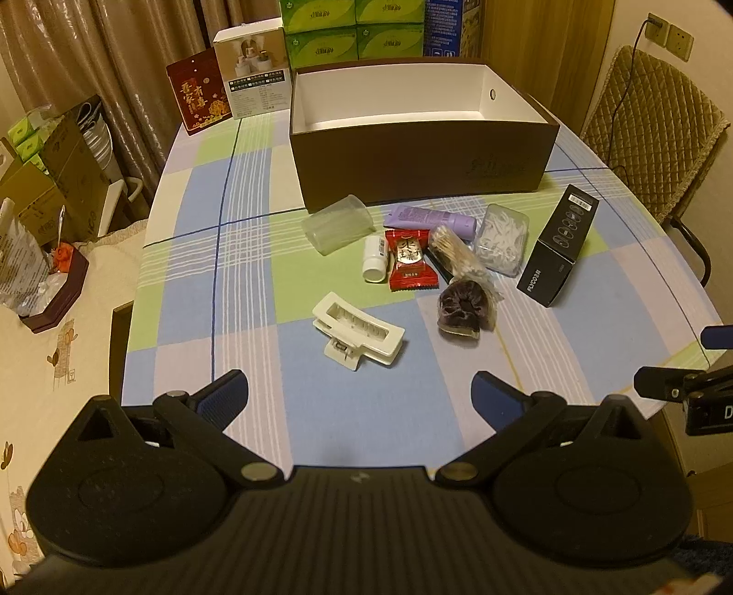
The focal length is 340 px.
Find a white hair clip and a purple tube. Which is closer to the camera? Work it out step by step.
White hair clip: at (358, 335), depth ~ 28.8 cm
Purple tube: at (429, 221), depth ~ 36.1 cm
Compare the depths: 28.8 < 36.1
Answer: white hair clip
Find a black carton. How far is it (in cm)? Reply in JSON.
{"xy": [559, 245], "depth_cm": 27.6}
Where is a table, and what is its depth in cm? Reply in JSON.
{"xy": [193, 275], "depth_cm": 35.7}
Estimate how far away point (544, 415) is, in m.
0.078
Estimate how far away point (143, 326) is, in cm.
32.3
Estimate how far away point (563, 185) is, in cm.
42.2
